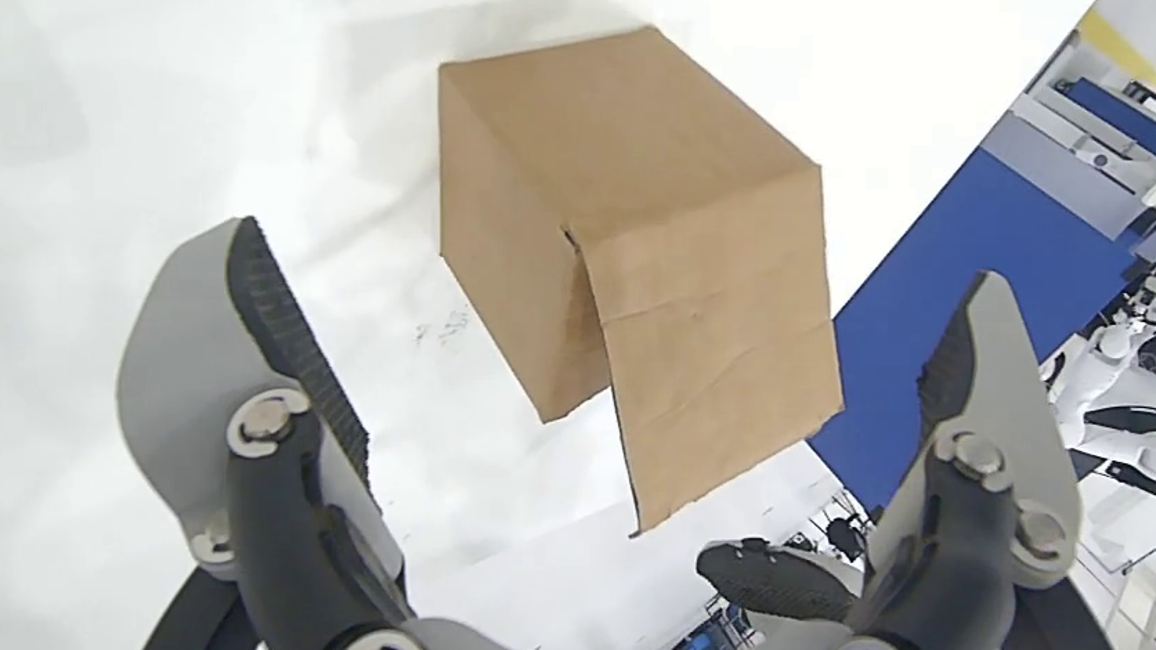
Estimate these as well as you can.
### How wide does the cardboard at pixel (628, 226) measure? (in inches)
4.2 in

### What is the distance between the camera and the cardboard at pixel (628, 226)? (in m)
0.158 m

